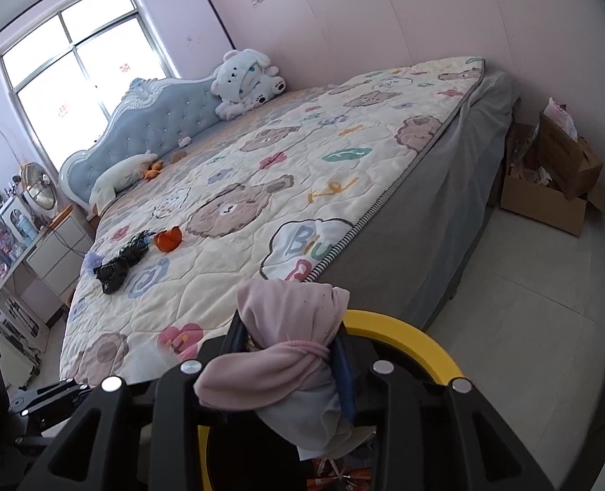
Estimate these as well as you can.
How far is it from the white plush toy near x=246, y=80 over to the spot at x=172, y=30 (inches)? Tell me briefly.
It comes to 40.2 inches.

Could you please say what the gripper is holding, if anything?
The gripper is holding a bundled pink and white piece of fabric.

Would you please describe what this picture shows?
The picture shows a bedroom with a large bed under a patterned quilt, plush toys near the headboard, a window, a cluttered dressing table and cardboard boxes on the floor.

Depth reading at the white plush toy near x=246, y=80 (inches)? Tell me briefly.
The camera is 76.9 inches from the white plush toy near x=246, y=80.

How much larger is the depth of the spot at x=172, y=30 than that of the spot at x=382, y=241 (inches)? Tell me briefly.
by 53.3 inches

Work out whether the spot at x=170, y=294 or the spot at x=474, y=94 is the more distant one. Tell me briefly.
That would be the spot at x=474, y=94.

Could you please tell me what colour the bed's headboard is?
Light blue

